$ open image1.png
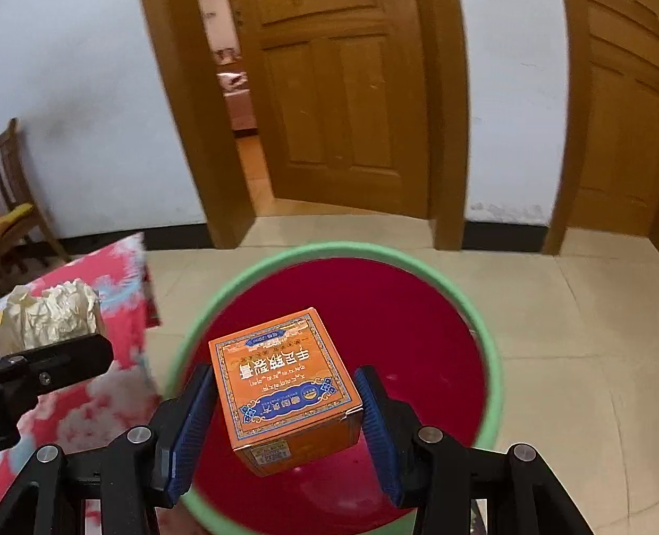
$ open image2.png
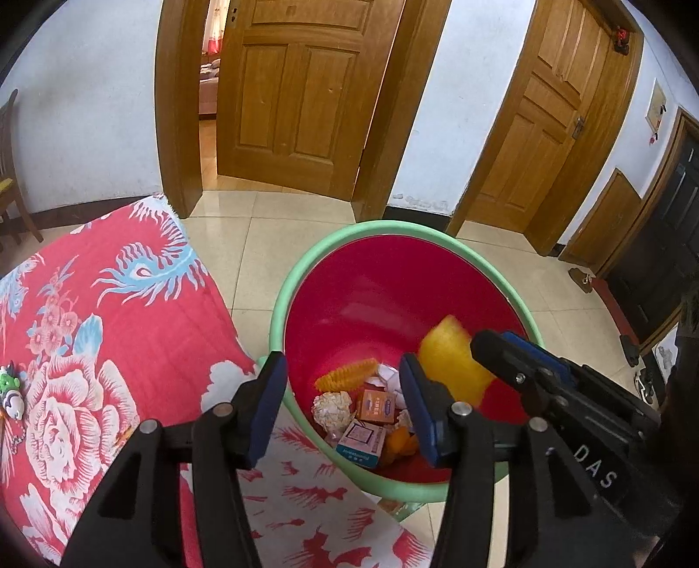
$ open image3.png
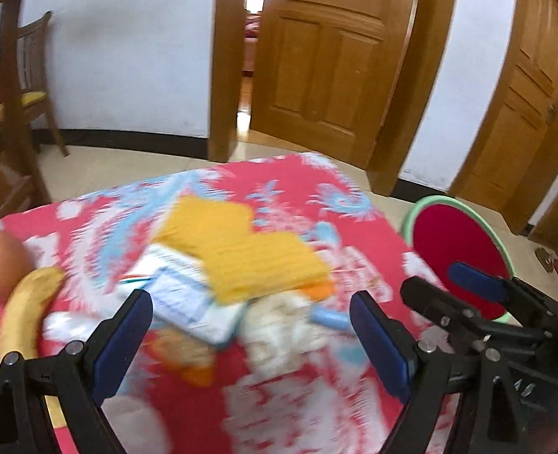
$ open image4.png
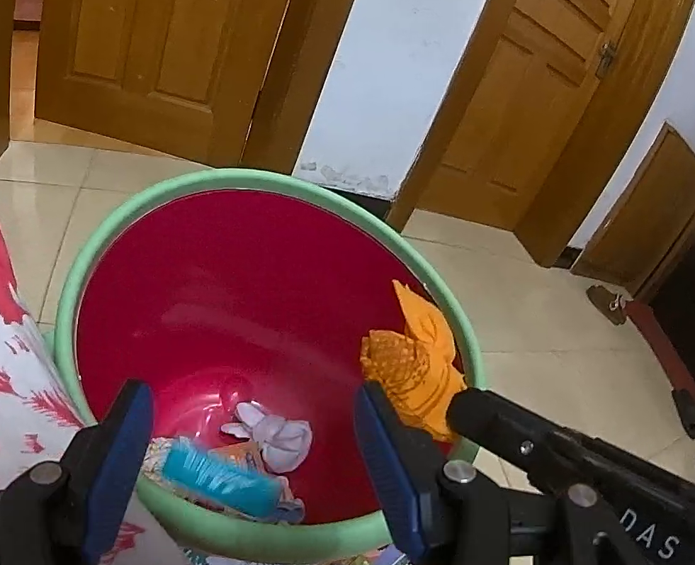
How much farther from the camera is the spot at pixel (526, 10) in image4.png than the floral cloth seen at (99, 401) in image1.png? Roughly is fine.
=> 106cm.
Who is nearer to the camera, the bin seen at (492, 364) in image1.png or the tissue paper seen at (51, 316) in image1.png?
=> The tissue paper.
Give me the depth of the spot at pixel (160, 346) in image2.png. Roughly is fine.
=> 13cm.
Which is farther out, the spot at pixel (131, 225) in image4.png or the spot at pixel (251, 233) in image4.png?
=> The spot at pixel (251, 233) in image4.png.
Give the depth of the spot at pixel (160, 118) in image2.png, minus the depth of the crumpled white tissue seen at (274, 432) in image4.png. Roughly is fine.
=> 26cm.
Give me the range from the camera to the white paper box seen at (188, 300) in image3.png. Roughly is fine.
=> 16cm.
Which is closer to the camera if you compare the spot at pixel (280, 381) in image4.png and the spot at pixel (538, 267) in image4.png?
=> The spot at pixel (280, 381) in image4.png.
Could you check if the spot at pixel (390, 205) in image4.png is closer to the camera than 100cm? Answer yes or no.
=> No.
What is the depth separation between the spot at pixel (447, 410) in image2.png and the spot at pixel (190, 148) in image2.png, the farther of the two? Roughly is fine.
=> 83cm.
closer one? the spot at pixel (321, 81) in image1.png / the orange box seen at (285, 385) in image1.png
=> The orange box seen at (285, 385) in image1.png.
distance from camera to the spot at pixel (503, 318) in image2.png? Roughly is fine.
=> 25cm.
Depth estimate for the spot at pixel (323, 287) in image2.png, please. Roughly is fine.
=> 26cm.
